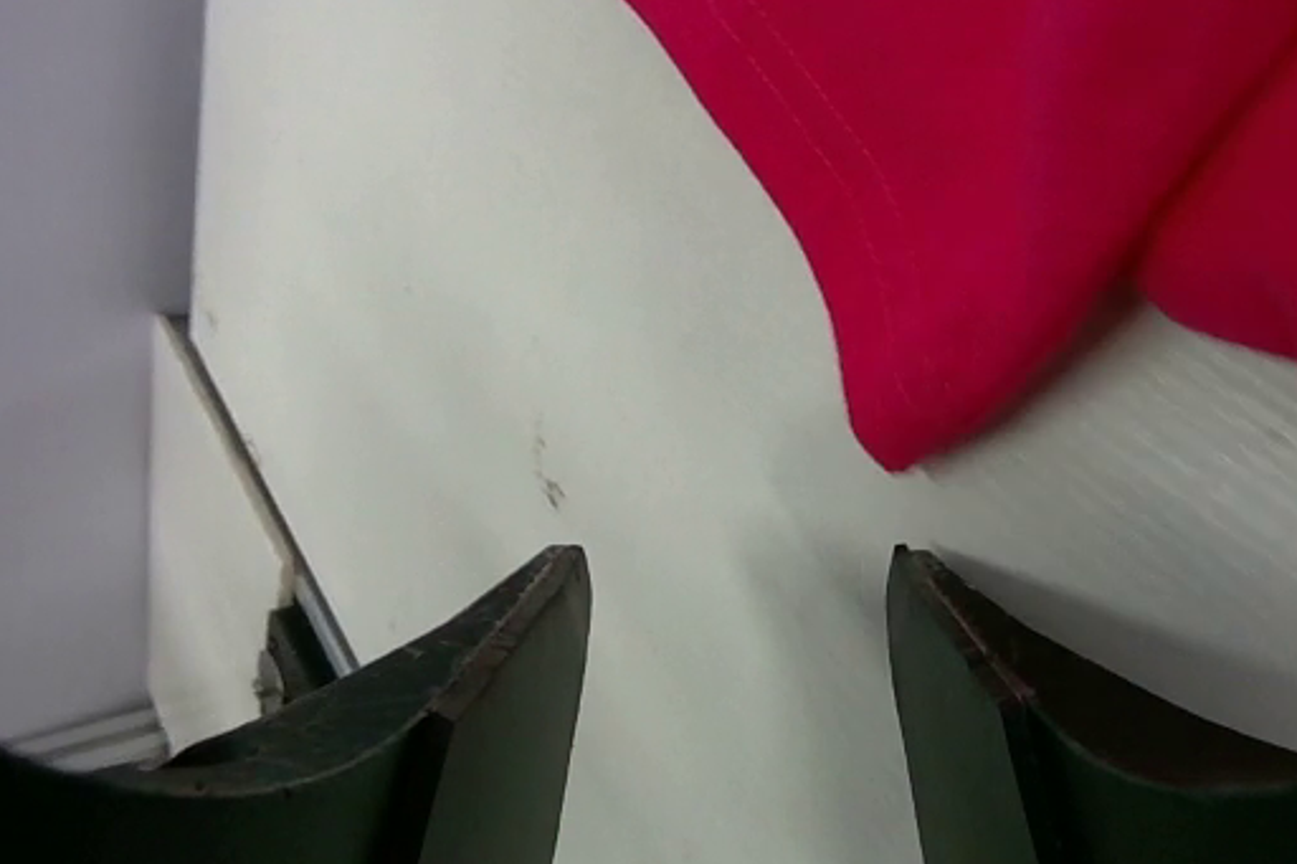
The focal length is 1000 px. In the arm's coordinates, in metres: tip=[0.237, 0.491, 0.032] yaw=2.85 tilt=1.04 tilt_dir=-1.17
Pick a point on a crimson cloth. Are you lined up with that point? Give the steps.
Crimson cloth: pixel (908, 421)
Spot straight below the gripper: (840, 542)
Error right in the image ≈ 0.021 m
Error up in the image ≈ 0.022 m
Image right, in the arm's axes = (cos(yaw), sin(yaw)) = (cos(2.85), sin(2.85)) = (-0.958, 0.287)
Image up, in the arm's axes = (-sin(yaw), cos(yaw)) = (-0.287, -0.958)
Move = error right × image right + error up × image up = 0.021 × (-0.958, 0.287) + 0.022 × (-0.287, -0.958) = (-0.026, -0.015) m
Target = tip + move = (0.237, 0.491) + (-0.026, -0.015) = (0.211, 0.476) m
Length of the move = √((-0.026)² + (-0.015)²) = 0.030 m
Lined up (within 0.02 m)? 0.030 ≥ 0.02, so no
